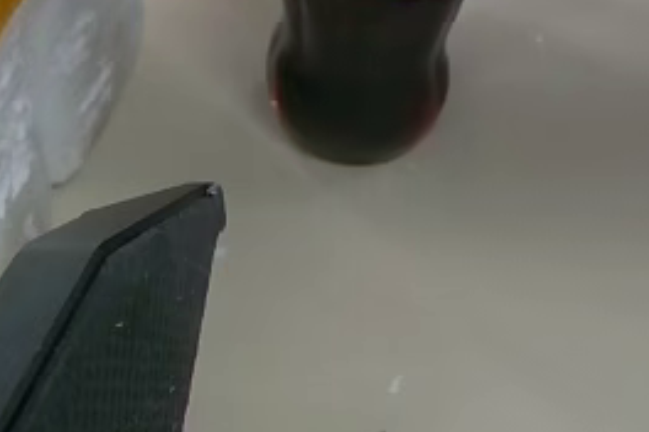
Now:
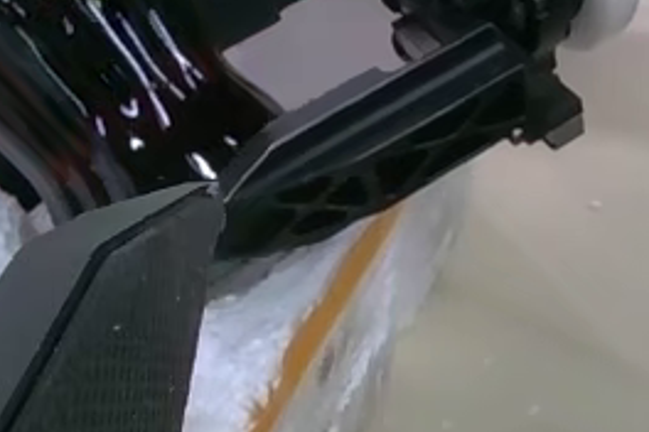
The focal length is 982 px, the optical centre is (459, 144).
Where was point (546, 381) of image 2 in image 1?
[240, 237]
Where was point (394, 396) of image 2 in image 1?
hidden
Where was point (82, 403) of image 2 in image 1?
on the gripper
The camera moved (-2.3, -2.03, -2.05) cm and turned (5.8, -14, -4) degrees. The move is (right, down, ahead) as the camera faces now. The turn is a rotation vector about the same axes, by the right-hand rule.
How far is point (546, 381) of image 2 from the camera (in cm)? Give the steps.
In image 1: (240, 237)
Lens distortion: small
With the camera's turn undone = (240, 237) rotated by (-5.8, 14, 4) degrees = (473, 328)
Shift in x = 473 - 546 = -73 px
Pixels from centre = 473 - 459 = 14 px
Depth = (focal length · move right - pixels from centre · move ahead) / shift = (982 · (-2.3) - 14 · (-2.05)) / (-73) = (-2258.6 - (-28.7)) / (-73) = -2229.9 / (-73) = 30.5 cm
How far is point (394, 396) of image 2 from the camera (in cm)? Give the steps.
In image 1: hidden, so can't triangulate
Depth by eye ≈ 29.5 cm
